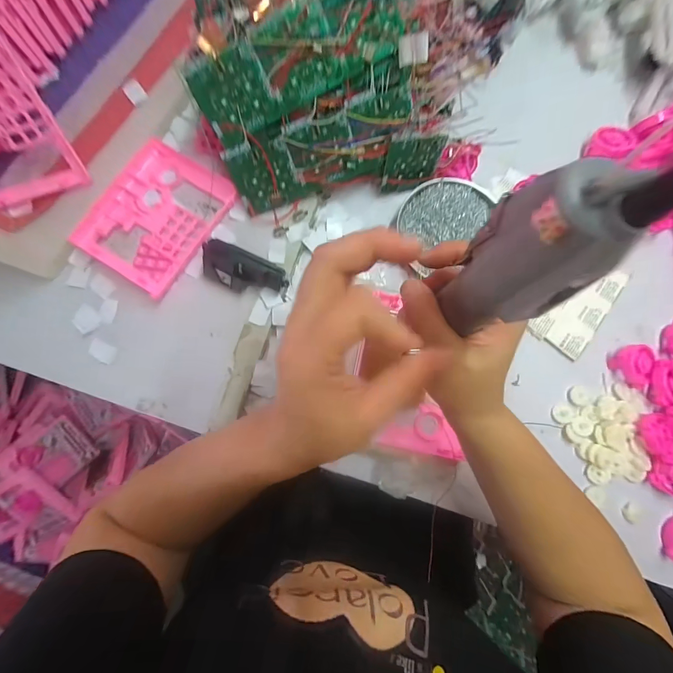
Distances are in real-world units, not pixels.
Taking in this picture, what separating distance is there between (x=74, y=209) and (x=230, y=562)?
0.42 m

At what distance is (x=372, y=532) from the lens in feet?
1.30

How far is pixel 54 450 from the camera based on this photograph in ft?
2.47

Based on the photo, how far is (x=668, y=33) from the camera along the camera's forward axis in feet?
1.37

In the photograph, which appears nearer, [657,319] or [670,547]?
[670,547]

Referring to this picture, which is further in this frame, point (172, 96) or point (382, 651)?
point (172, 96)

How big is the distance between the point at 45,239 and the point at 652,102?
780mm

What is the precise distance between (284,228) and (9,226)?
30.4 centimetres

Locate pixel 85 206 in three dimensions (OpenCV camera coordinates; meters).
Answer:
(-0.295, -0.152, 0.393)

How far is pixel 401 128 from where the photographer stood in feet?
1.22

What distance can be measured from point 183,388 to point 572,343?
0.47m

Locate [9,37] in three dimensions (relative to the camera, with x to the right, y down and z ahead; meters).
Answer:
(-0.359, -0.328, 0.368)

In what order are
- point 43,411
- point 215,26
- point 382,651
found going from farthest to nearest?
1. point 43,411
2. point 215,26
3. point 382,651

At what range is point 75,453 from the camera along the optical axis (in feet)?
2.48

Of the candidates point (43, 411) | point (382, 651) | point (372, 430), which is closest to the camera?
point (372, 430)

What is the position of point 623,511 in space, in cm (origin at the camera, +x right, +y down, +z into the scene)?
(33.6, 20.4, 39.2)

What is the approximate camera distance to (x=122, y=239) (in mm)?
404

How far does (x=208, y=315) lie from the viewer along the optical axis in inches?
15.55

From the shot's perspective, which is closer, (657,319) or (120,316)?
(120,316)

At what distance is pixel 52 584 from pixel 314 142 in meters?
0.45

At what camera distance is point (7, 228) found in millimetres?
371

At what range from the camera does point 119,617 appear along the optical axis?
0.790 ft

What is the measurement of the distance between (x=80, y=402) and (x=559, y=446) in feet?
3.23
